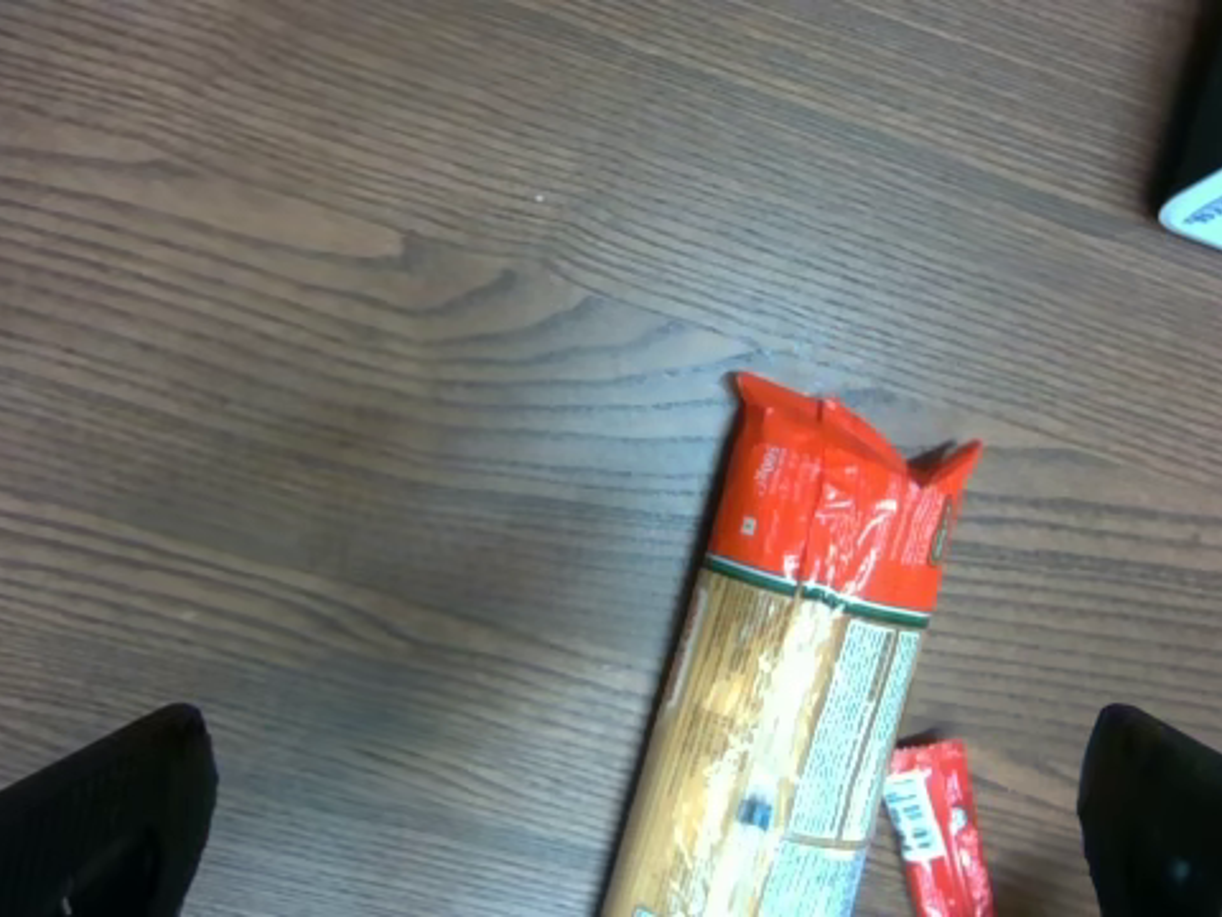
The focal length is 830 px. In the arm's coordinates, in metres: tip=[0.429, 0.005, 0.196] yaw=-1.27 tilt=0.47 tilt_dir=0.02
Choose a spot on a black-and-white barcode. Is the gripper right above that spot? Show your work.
Black-and-white barcode: pixel (905, 793)
Where the gripper would land: (552, 554)
Error right in the picture ≈ 0.133 m
Error up in the picture ≈ -0.091 m
Picture right, in the arm's axes = (cos(yaw), sin(yaw)) = (cos(-1.27), sin(-1.27)) = (0.296, -0.955)
Picture up, in the arm's axes = (-sin(yaw), cos(yaw)) = (0.955, 0.296)
Move = error right × picture right + error up × picture up = 0.133 × (0.296, -0.955) + (-0.091) × (0.955, 0.296) = (-0.048, -0.154) m
New position = tip + move = (0.429, 0.005) + (-0.048, -0.154) = (0.381, -0.149) m
Length of the move = √((-0.048)² + (-0.154)²) = 0.161 m
Lined up (within 0.02 m)? 0.161 ≥ 0.02, so no
